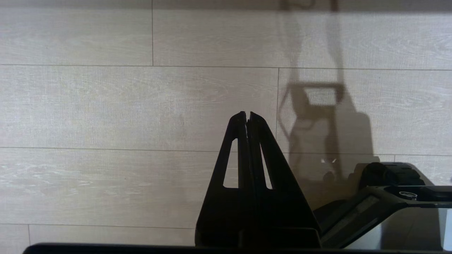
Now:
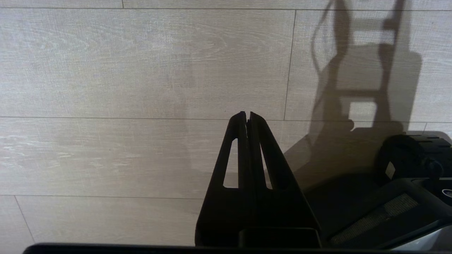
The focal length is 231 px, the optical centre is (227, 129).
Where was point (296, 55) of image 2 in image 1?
[281, 100]
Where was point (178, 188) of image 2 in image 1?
[182, 217]
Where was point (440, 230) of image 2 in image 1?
[392, 215]
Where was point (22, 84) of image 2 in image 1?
[64, 120]
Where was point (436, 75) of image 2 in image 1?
[392, 116]
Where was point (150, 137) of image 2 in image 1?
[162, 167]
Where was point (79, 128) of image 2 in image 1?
[102, 158]
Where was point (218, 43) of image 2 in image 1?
[221, 91]
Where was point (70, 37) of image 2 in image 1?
[110, 86]
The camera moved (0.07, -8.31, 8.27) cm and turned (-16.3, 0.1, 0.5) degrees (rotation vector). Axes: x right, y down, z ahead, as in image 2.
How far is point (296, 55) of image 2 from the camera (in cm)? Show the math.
Match in image 1: (281, 100)
Lens distortion: small
Corrected for the turn = (281, 100) rotated by (16.3, -0.1, -0.5) degrees = (284, 28)
Shift in y = 28 − 55 = -27 px
Pixels from centre = 28 − 129 = -101 px
Depth = (focal length × move down − pixels from centre × move ahead) / shift = (231 × (-8.31) − (-101) × 8.27) / (-27) = (-1919.61 − (-835.27)) / (-27) = -1084.34 / (-27) = 40.2 cm
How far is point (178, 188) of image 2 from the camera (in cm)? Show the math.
Match in image 1: (182, 217)
Lens distortion: small
Corrected for the turn = (182, 217) rotated by (16.3, -0.1, -0.5) degrees = (185, 148)
Shift in y = 148 − 188 = -40 px
Pixels from centre = 148 − 129 = 19 px
Depth = (focal length × move down − pixels from centre × move ahead) / shift = (231 × (-8.31) − 19 × 8.27) / (-40) = (-1919.61 − 157.13) / (-40) = -2076.74 / (-40) = 51.9 cm
